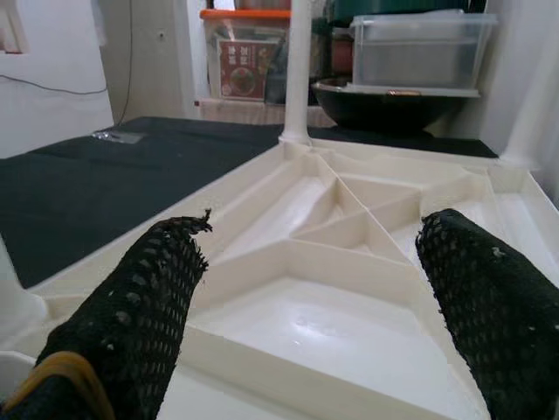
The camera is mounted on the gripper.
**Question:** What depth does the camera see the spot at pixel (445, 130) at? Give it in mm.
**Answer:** 835

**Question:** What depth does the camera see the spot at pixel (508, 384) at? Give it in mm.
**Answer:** 66

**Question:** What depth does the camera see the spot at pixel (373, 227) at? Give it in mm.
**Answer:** 296

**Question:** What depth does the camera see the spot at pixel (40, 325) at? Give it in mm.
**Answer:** 214

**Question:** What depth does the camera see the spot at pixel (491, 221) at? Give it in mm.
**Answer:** 334

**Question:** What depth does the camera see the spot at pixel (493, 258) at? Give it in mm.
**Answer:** 73

